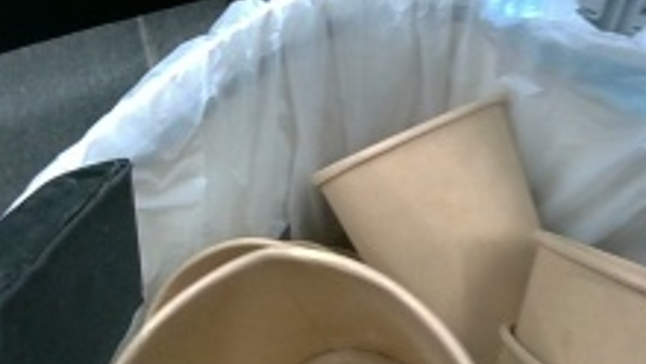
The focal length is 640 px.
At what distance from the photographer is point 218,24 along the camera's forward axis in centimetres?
20.1

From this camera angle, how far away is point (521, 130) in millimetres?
217

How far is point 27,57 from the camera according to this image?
154.4 centimetres

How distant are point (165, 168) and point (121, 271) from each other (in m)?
0.10

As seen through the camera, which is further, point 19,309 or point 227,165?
point 227,165

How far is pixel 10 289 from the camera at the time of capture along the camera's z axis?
64 millimetres

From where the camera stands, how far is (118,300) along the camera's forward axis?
0.09 m

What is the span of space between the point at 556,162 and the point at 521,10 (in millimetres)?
54

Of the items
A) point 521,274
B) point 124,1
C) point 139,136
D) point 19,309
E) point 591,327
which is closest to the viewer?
point 19,309

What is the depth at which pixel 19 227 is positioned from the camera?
75mm

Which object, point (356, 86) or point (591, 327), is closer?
point (591, 327)

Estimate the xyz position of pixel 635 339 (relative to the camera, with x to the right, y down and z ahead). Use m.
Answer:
(0.069, 0.035, 0.140)

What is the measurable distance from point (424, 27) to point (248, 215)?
9.1cm

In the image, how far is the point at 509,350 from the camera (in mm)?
167

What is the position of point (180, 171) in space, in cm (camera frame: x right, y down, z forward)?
(-4.3, -0.3, 19.7)

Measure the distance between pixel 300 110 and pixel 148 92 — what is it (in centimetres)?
6.1

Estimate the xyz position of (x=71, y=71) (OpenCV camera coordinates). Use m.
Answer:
(-0.587, -0.259, 1.498)

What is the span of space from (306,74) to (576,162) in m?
0.10

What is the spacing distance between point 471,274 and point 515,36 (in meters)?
0.08

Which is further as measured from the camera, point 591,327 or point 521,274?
point 521,274

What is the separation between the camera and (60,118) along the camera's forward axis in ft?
4.60

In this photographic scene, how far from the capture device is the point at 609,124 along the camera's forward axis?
0.621 ft

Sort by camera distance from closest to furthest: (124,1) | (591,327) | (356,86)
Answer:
1. (591,327)
2. (356,86)
3. (124,1)
